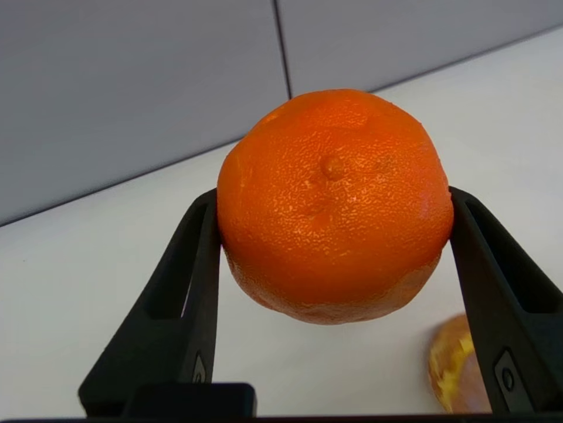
Q: depth from camera for the surface at (99, 235)
Answer in inches.
A: 12.1 in
Q: depth from camera for the surface at (47, 71)
Answer in inches.
A: 8.0 in
Q: depth from camera for the surface at (177, 107)
Answer in inches.
A: 10.3 in
Q: depth from camera for the surface at (211, 260)
Answer in inches.
A: 3.9 in
Q: depth from camera for the surface at (305, 76)
Answer in inches.
A: 10.7 in
Q: depth from camera for the surface at (9, 163)
Answer in inches.
A: 10.2 in
Q: Could you estimate how far the surface at (114, 246) is from the camera, in inches?
A: 12.0 in
